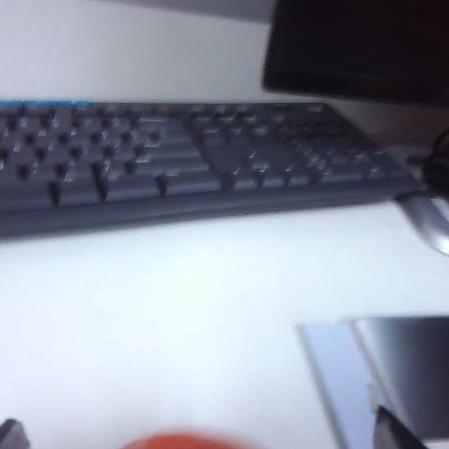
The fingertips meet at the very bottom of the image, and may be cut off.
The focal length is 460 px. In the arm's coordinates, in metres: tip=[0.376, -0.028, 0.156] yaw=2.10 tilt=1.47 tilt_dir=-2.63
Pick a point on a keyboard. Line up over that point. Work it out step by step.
Keyboard: pixel (151, 166)
Spot straight below the gripper: below the image
Gap right in the image ≈ -0.041 m
Gap up in the image ≈ 0.207 m
Image right, in the arm's axes = (cos(yaw), sin(yaw)) = (cos(2.10), sin(2.10)) = (-0.505, 0.863)
Image up, in the arm's axes = (-sin(yaw), cos(yaw)) = (-0.863, -0.505)
Move = gap right × image right + gap up × image up = -0.041 × (-0.505, 0.863) + 0.207 × (-0.863, -0.505) = (-0.158, -0.140) m
Target = tip + move = (0.376, -0.028) + (-0.158, -0.140) = (0.218, -0.168) m
Distance to move = √((-0.158)² + (-0.140)²) = 0.211 m
Lined up already (within 0.02 m)? 0.211 ≥ 0.02, so no
